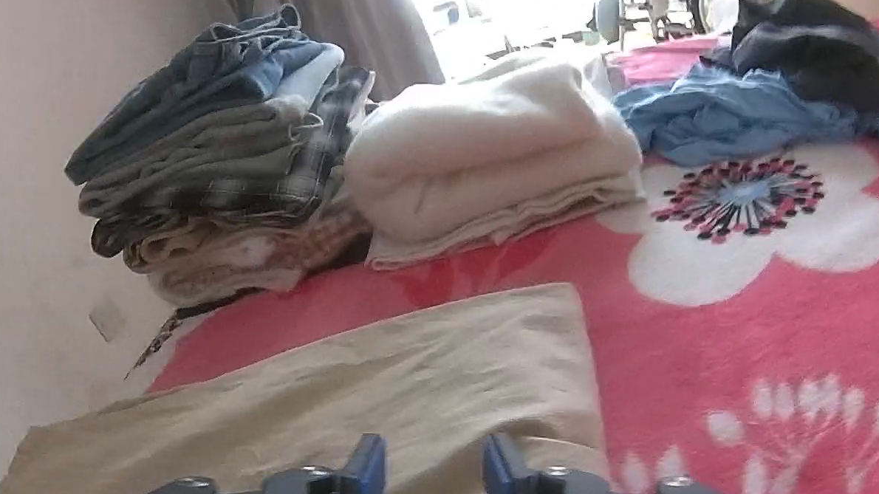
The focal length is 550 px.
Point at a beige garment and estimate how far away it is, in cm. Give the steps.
Location: (569, 203)
Edge pixels: (367, 256), (641, 189)
Span in the image = √((641 − 367)² + (256 − 189)²) = 282 px
Actual span ≈ 22.2 cm
Depth = focal length × actual span / span in the image = 550 × 22.2 / 282 = 43.3 cm
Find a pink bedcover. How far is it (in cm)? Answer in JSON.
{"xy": [823, 354], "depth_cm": 21.5}
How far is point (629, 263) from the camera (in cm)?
33.2
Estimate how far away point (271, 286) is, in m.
0.48
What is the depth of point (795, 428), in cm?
19.3
